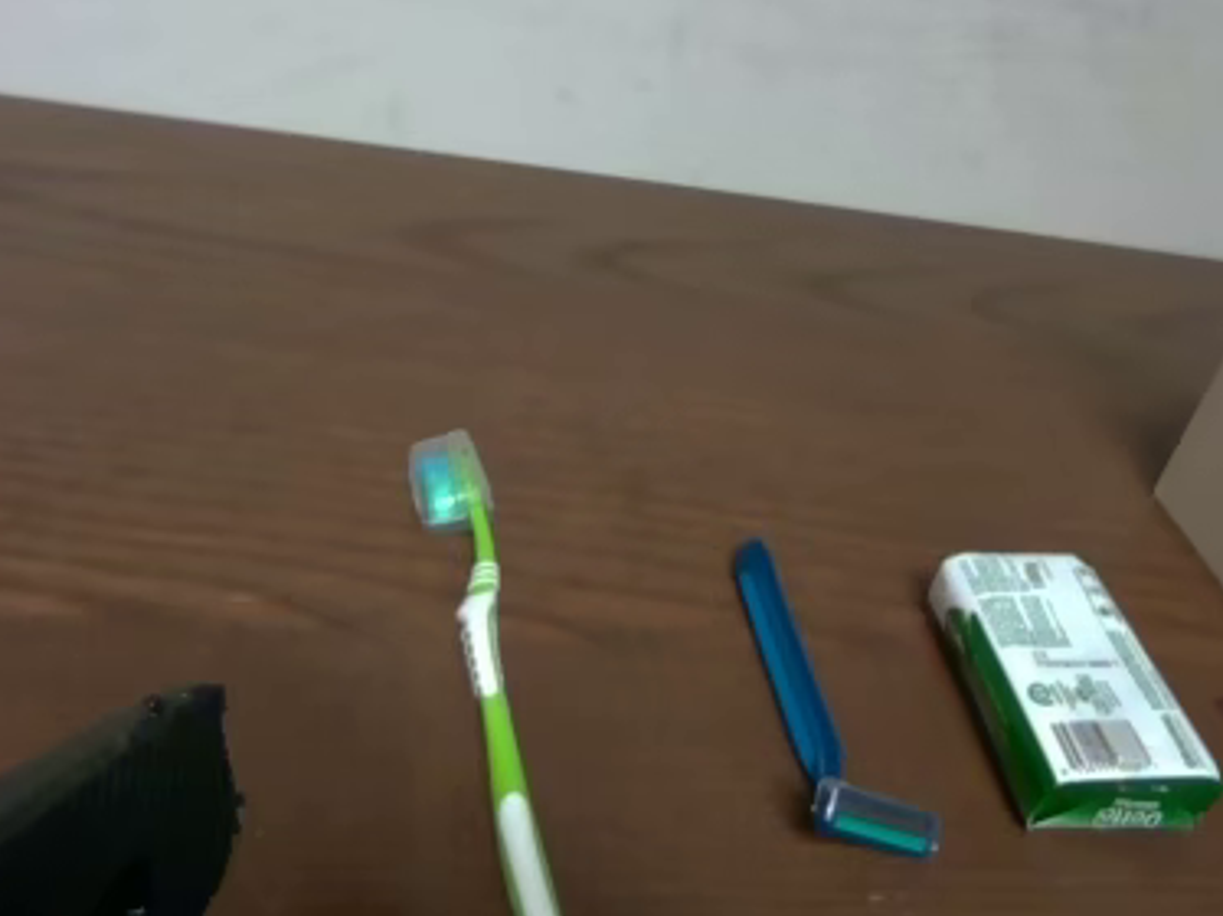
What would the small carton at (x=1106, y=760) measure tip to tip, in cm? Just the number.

9.0

